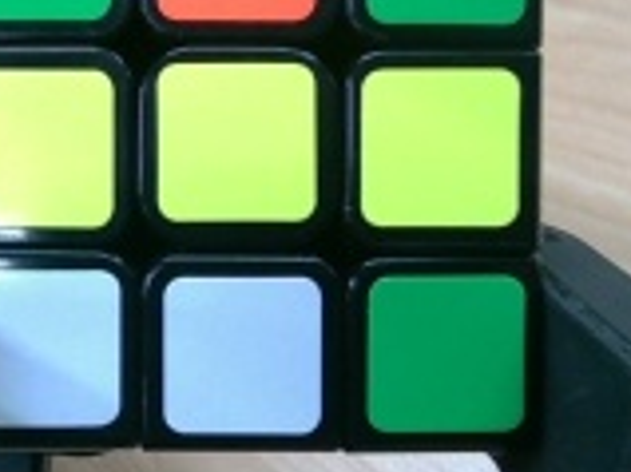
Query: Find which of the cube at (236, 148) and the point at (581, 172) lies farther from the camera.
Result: the point at (581, 172)
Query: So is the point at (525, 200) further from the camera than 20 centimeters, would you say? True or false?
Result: false
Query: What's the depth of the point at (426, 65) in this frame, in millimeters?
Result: 83 millimeters
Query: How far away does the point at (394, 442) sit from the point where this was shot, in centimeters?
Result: 8.4 centimeters
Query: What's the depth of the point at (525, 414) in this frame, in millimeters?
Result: 87 millimeters
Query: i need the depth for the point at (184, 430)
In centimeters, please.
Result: 8.0 centimeters
